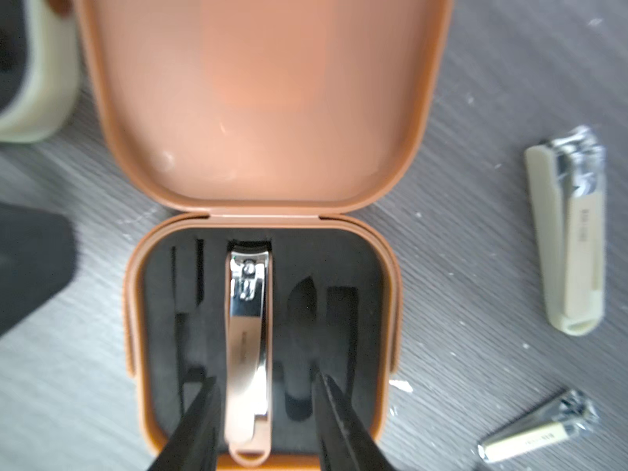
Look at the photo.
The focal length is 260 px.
<question>How far ahead along the tool axis is the lid from the TCP? (in mm) Just the number.</question>
<answer>30</answer>
<question>How far is it, along the gripper's heading, from the fingertips to the brown case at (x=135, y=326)? (in mm) Just the number.</question>
<answer>13</answer>
<question>whats the distance gripper tips -> the brown clipper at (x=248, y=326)
(in mm) Just the number.</question>
<answer>23</answer>
<question>how much to move the arm left or right and up or down so it lines up with the brown case
(in mm)</question>
<answer>left by 55; up by 14</answer>
<question>Which vertical way does the arm shift, in its camera's picture, to aim straight at the lid?</question>
<answer>up</answer>
<question>How far is the lid displaced sideways from the gripper fingers? (in mm)</question>
<answer>left by 8</answer>
